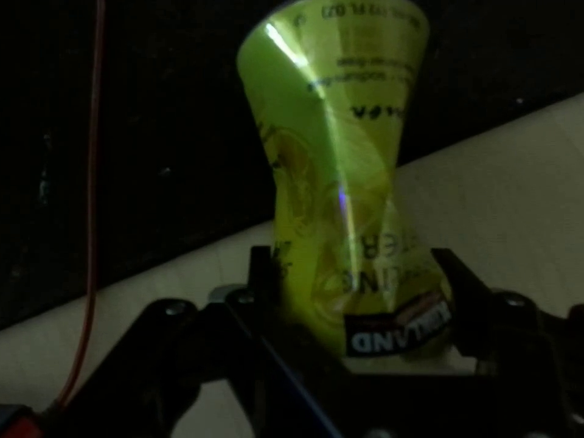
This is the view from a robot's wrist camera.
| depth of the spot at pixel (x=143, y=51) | 193 mm |
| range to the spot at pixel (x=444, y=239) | 188 mm |
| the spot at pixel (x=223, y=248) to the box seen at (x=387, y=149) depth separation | not in this picture |
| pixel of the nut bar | not in this picture |
